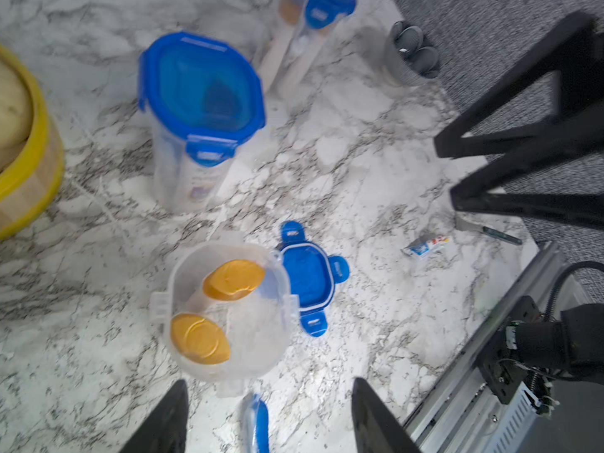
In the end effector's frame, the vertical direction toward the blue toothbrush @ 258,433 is down.
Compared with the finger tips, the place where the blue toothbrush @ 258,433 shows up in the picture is lower.
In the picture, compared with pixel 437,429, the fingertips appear higher.
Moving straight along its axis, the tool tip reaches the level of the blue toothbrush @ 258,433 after 92 millimeters.
